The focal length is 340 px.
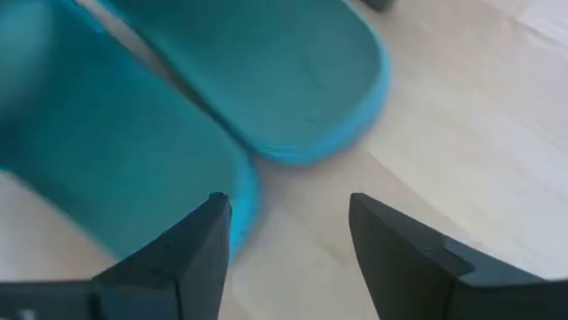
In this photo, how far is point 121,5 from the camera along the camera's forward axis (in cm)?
17.7

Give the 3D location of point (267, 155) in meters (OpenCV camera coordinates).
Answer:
(-0.008, -0.002, 0.156)

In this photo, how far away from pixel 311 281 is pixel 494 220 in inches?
3.25

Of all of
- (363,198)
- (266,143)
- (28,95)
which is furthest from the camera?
(28,95)

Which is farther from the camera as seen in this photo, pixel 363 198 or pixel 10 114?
pixel 10 114

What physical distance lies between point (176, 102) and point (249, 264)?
0.086 m

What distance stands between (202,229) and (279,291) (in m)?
0.095

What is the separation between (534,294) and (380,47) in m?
0.124

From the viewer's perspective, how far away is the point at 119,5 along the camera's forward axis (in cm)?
17.6

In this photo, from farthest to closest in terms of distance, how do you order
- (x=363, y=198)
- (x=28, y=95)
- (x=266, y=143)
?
(x=28, y=95), (x=266, y=143), (x=363, y=198)

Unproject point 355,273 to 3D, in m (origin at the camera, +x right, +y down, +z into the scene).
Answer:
(0.032, 0.050, 0.153)

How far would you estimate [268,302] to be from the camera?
0.158 m

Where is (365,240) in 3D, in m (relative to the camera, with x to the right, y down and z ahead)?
(0.023, 0.022, 0.096)

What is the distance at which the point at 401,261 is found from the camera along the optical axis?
0.258 feet

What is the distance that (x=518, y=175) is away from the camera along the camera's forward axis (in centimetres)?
14.9

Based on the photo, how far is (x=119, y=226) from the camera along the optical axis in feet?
0.503

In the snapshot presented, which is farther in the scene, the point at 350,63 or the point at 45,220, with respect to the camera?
the point at 45,220

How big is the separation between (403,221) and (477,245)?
0.265ft

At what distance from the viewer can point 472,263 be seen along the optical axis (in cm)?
6.6

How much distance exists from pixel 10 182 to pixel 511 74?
0.964 feet

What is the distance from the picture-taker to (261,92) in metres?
0.157

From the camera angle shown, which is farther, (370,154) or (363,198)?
(370,154)

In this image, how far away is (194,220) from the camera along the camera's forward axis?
3.18 inches
